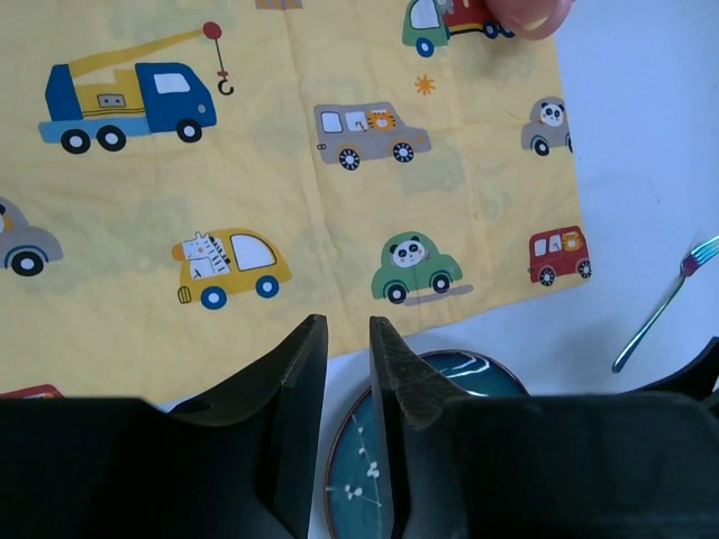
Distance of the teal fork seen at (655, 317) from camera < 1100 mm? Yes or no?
Yes.
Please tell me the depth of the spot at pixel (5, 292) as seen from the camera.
Roughly 291 mm.
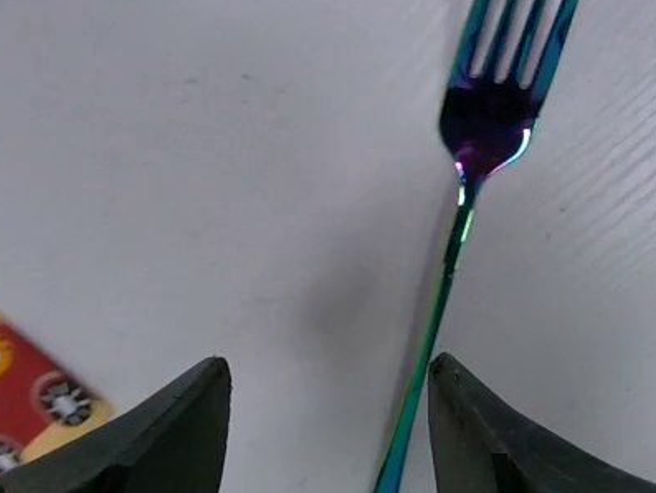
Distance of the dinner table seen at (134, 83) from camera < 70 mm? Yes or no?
No.
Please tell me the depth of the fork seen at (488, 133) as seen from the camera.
Roughly 166 mm.
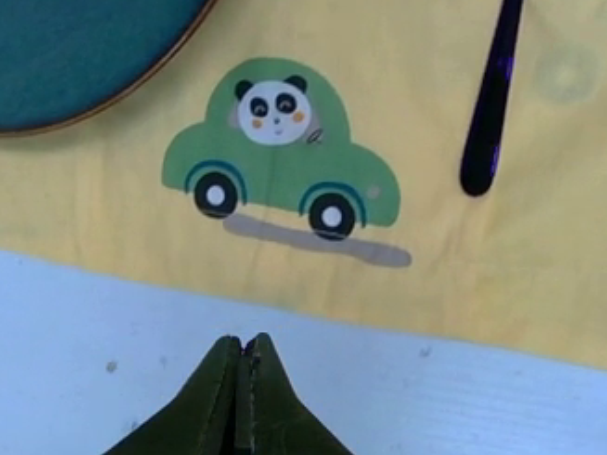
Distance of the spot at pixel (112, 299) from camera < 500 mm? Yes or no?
Yes.
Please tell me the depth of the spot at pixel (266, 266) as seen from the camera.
Roughly 275 mm.
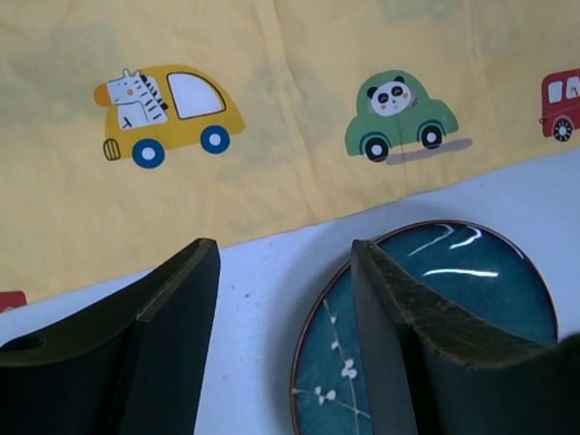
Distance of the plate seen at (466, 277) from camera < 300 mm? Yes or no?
No.
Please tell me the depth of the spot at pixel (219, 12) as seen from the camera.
Roughly 311 mm.
